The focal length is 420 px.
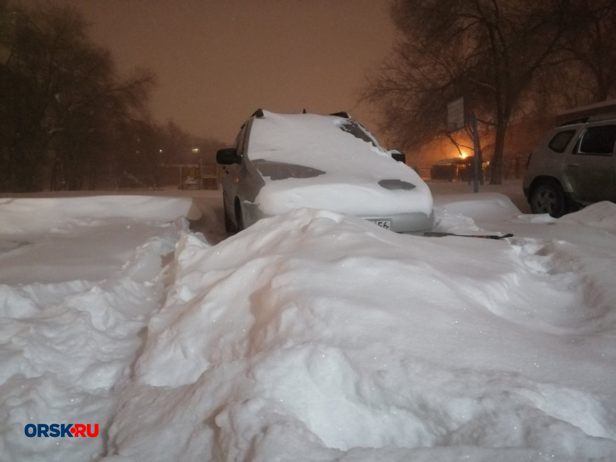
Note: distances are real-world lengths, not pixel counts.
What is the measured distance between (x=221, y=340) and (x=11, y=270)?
2452mm

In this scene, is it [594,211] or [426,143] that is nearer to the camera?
[594,211]

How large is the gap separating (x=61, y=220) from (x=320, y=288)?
508 centimetres

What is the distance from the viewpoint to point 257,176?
4160mm

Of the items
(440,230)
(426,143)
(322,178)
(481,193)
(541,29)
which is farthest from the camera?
(426,143)

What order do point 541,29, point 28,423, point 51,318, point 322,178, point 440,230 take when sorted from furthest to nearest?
point 541,29
point 440,230
point 322,178
point 51,318
point 28,423

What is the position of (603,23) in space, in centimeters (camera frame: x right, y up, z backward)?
(1059, 743, -1523)

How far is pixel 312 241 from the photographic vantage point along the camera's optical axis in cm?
277

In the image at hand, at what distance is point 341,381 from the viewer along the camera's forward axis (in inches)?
68.0

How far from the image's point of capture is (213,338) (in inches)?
88.5

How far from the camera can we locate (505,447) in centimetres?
138

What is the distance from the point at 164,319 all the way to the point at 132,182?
30.8 m

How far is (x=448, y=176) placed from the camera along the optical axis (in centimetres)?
3197

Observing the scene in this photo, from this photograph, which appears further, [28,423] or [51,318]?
[51,318]

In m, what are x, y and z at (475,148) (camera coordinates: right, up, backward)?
(3.76, 1.86, -9.53)

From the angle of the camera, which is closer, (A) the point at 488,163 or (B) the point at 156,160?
(A) the point at 488,163

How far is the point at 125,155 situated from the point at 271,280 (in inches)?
1044

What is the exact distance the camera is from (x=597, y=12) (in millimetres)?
14891

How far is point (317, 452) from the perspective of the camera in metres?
1.40

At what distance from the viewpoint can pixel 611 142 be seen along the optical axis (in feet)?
21.9

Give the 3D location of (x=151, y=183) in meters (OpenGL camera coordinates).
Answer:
(-12.48, 3.79, -33.88)

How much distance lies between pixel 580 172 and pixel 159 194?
8584mm

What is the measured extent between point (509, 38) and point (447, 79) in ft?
8.54
